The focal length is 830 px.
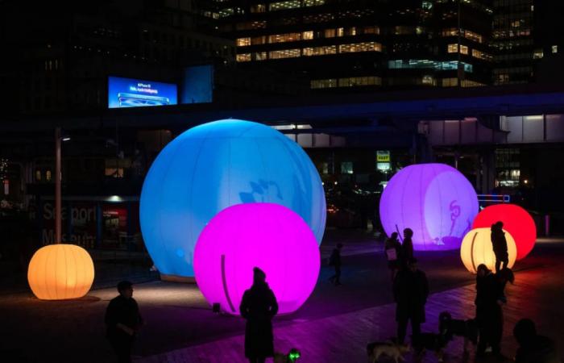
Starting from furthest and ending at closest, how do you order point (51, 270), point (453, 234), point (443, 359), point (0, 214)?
point (0, 214), point (453, 234), point (51, 270), point (443, 359)

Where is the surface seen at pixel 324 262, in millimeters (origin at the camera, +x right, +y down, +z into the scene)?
(1400, 2681, 27562)

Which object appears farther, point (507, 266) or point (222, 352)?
point (507, 266)

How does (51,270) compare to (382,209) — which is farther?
(382,209)

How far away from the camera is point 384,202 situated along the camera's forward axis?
31812 mm

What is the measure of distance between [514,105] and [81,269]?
86.9 feet

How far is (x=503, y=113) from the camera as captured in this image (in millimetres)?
40812

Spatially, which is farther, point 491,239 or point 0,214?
point 0,214

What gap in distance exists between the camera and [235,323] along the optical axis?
645 inches

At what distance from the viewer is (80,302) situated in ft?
63.7

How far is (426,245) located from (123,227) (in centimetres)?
1215

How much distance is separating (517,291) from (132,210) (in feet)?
57.9

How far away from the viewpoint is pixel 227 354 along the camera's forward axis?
13.6 m

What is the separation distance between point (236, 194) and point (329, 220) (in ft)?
87.4

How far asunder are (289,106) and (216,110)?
4.90m

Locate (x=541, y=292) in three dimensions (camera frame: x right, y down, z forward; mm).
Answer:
(6427, 2740, 20594)

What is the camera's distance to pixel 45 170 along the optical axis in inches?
3130

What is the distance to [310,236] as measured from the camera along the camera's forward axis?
1700 cm

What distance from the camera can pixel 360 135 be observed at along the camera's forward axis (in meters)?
52.5

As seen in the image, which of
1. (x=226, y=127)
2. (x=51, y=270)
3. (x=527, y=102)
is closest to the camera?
(x=51, y=270)

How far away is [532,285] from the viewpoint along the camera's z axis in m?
21.9

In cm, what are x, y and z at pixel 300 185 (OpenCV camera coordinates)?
(49, 12, 2234)

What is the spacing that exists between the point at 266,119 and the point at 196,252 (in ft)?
101
